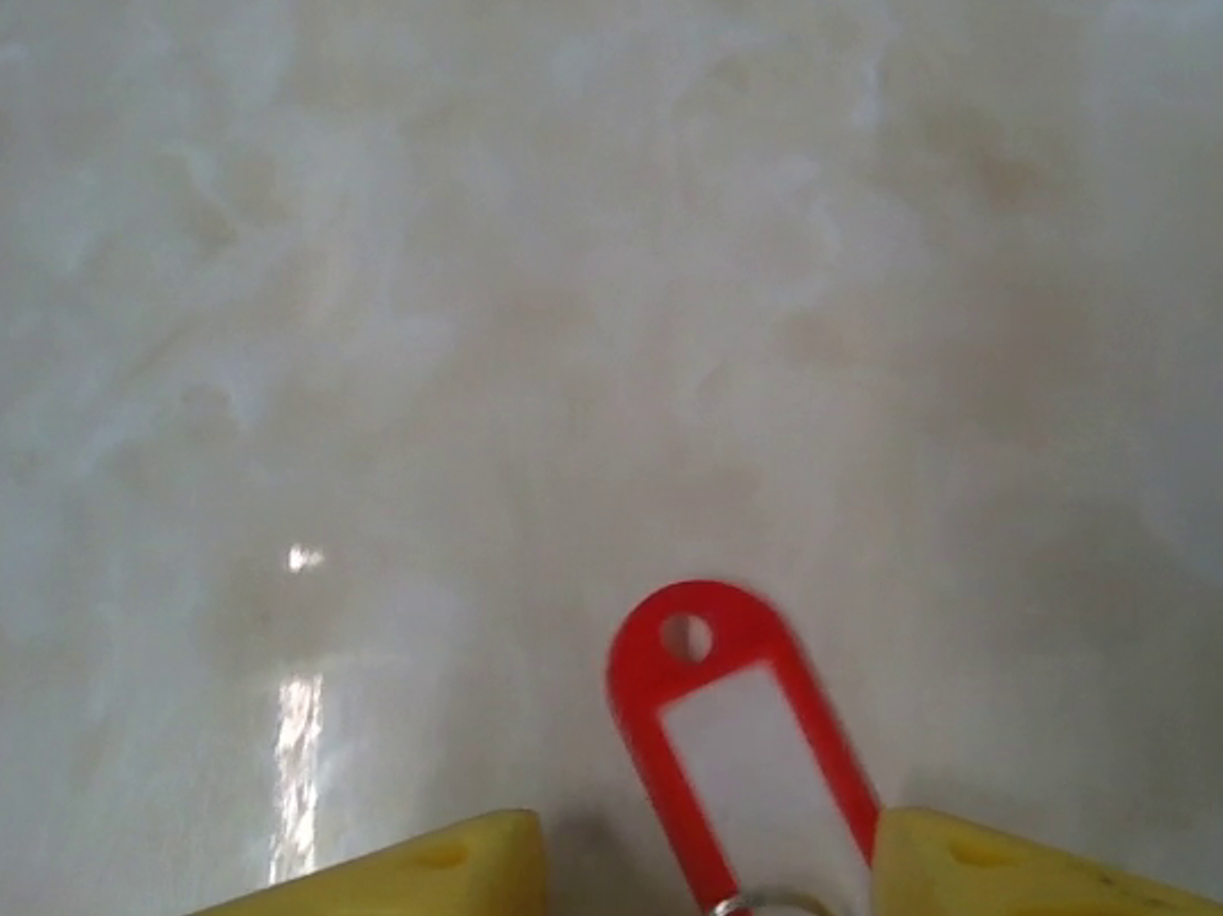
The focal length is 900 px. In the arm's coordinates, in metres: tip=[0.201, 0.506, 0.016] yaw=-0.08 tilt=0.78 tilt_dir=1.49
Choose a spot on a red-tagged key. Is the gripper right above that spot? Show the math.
Red-tagged key: at (746, 767)
Spot straight below the gripper: (711, 853)
Offset right in the picture ≈ 0.004 m
Offset up in the picture ≈ 0.008 m
Picture right, in the arm's axes = (cos(yaw), sin(yaw)) = (cos(-0.08), sin(-0.08)) = (0.997, -0.080)
Picture up, in the arm's axes = (-sin(yaw), cos(yaw)) = (0.080, 0.997)
Move = offset right × picture right + offset up × picture up = 0.004 × (0.997, -0.080) + 0.008 × (0.080, 0.997) = (0.005, 0.008) m
New position = tip + move = (0.201, 0.506) + (0.005, 0.008) = (0.206, 0.514) m
Length of the move = √(0.005² + 0.008²) = 0.009 m
Lined up (within 0.02 m)? 0.009 < 0.02, so yes
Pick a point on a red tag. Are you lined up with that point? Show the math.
Red tag: at (662, 671)
Spot straight below the gripper: (711, 853)
Offset right in the picture ≈ -0.006 m
Offset up in the picture ≈ 0.020 m
Picture right, in the arm's axes = (cos(yaw), sin(yaw)) = (cos(-0.08), sin(-0.08)) = (0.997, -0.080)
Picture up, in the arm's axes = (-sin(yaw), cos(yaw)) = (0.080, 0.997)
Move = offset right × picture right + offset up × picture up = -0.006 × (0.997, -0.080) + 0.020 × (0.080, 0.997) = (-0.004, 0.020) m
New position = tip + move = (0.201, 0.506) + (-0.004, 0.020) = (0.197, 0.526) m
Length of the move = √((-0.004)² + 0.020²) = 0.02040 m
Lined up (within 0.02 m)? 0.02040 ≥ 0.02, so no
